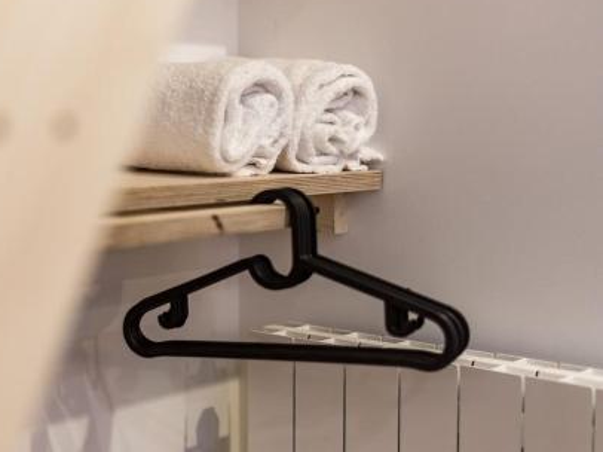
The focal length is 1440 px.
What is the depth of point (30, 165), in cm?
90.5
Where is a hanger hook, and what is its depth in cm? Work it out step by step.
Pixel: (297, 238)
Opposite edges: (284, 287), (296, 189)
Apparent size = sqrt((296 - 284)**2 + (287 - 189)**2) = 99 px
Physical size ~ 11.4 cm
Distance = focal length * physical size / apparent size = 1440 * 11.4 / 99 = 165.8 cm
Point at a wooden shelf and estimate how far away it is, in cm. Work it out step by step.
Pixel: (220, 204)
Opposite edges: (101, 222), (380, 186)
Apparent size = sqrt((380 - 101)**2 + (222 - 186)**2) = 281 px
Physical size ~ 31.6 cm
Distance = focal length * physical size / apparent size = 1440 * 31.6 / 281 = 161.9 cm
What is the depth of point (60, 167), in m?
0.907
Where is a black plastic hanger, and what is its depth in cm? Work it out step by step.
Pixel: (293, 278)
Opposite edges: (138, 302), (465, 320)
Apparent size = sqrt((465 - 138)**2 + (320 - 302)**2) = 327 px
Physical size ~ 37.6 cm
Distance = focal length * physical size / apparent size = 1440 * 37.6 / 327 = 165.6 cm
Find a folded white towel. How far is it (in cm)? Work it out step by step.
Pixel: (217, 118)
Opposite edges: (146, 134), (291, 101)
Apparent size = sqrt((291 - 146)**2 + (134 - 101)**2) = 149 px
Physical size ~ 17.9 cm
Distance = focal length * physical size / apparent size = 1440 * 17.9 / 149 = 173.0 cm
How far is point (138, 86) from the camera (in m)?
0.917
